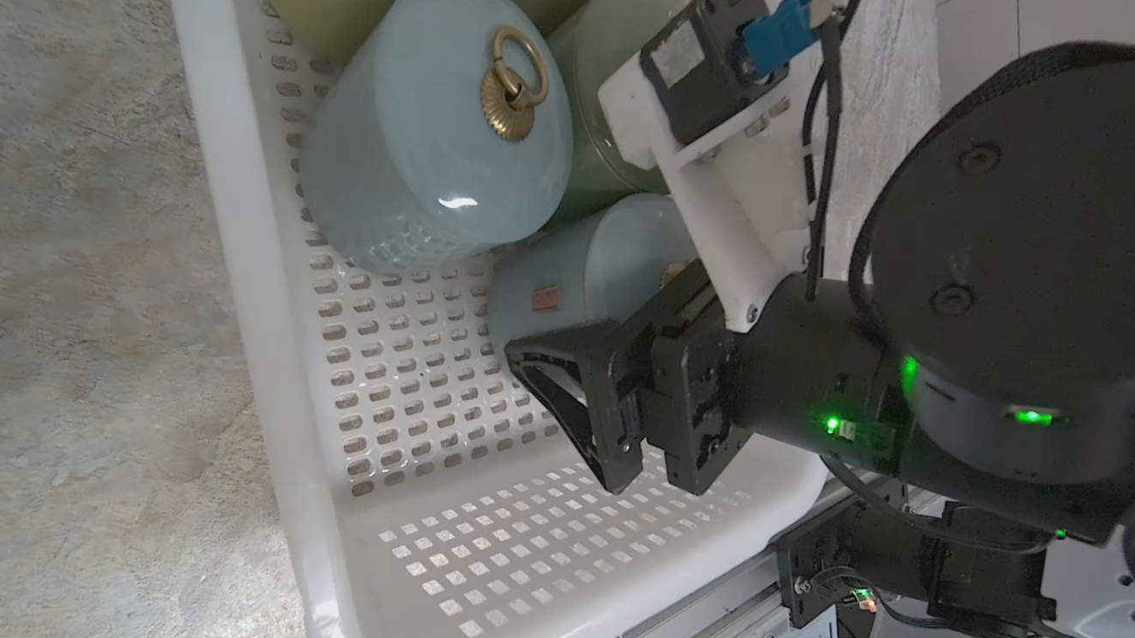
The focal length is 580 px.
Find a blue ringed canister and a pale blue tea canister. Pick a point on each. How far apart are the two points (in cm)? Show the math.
Blue ringed canister: at (436, 121), depth ≈ 17.7 cm
Pale blue tea canister: at (583, 277), depth ≈ 23.6 cm
Gap in the image plane ≈ 6.2 cm
Depth gap = 23.6 - 17.7 = 5.9 cm
Total distance = √(gap in the image plane² + depth gap²) = √(6.2² + 5.9²) = 8.6 cm
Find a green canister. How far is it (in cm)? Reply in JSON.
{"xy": [586, 84], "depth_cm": 22.2}
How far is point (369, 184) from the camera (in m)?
0.194
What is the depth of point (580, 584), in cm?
21.8
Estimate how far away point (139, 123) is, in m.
0.214
